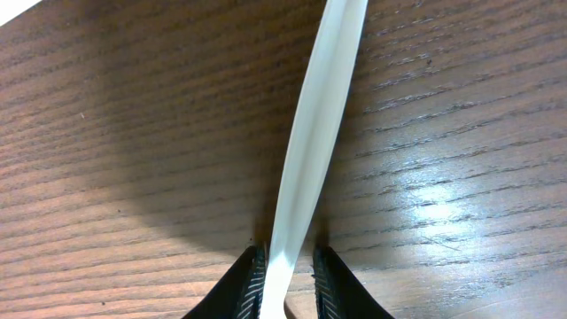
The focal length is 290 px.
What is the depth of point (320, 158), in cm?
8.2
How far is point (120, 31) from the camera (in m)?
0.074
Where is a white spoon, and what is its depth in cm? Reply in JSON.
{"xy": [333, 54], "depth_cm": 7.1}
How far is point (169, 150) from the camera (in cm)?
8.6
